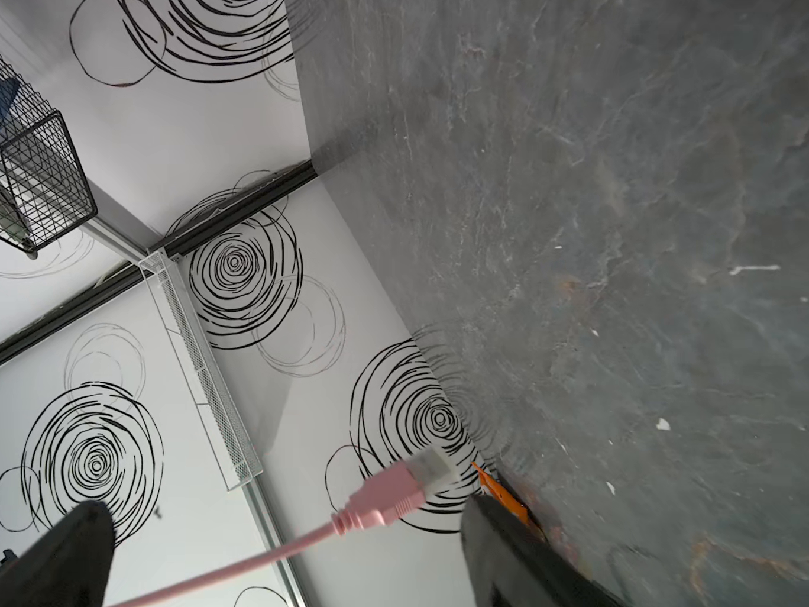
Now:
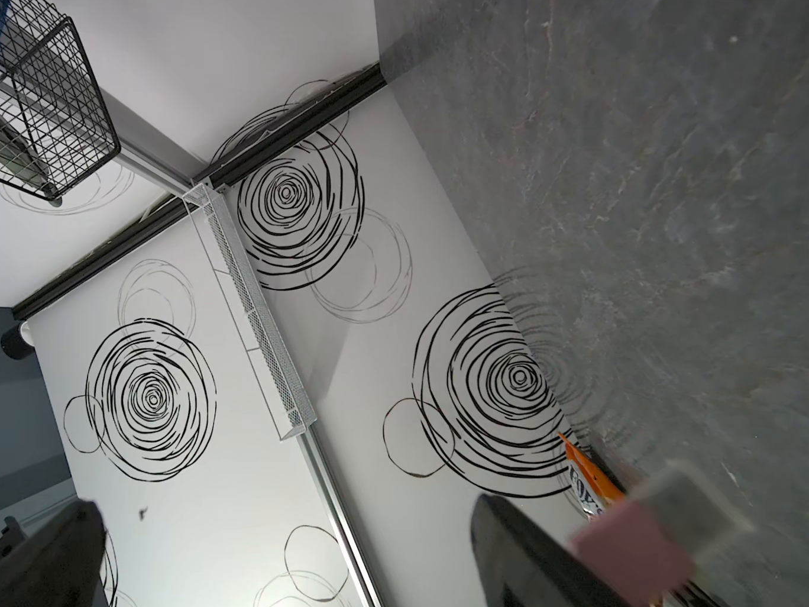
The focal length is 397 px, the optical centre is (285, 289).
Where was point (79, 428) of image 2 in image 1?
[11, 503]
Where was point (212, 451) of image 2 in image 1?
[156, 518]
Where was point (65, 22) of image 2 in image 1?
[54, 114]
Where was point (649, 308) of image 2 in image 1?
[494, 325]
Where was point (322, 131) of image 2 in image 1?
[266, 210]
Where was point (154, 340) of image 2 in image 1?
[100, 403]
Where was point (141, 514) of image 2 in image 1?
hidden
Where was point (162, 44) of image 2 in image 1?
[131, 134]
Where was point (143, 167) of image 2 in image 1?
[105, 235]
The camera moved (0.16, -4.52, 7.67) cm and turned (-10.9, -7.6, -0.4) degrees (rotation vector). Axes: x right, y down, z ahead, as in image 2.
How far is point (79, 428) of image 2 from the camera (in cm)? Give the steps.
Match in image 1: (11, 503)
Lens distortion: small, but non-square pixels can throw off triangulation
Estimated depth ~ 89.6 cm
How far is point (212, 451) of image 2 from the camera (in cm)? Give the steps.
Match in image 1: (156, 518)
Lens distortion: small, but non-square pixels can throw off triangulation
Estimated depth ~ 79.3 cm
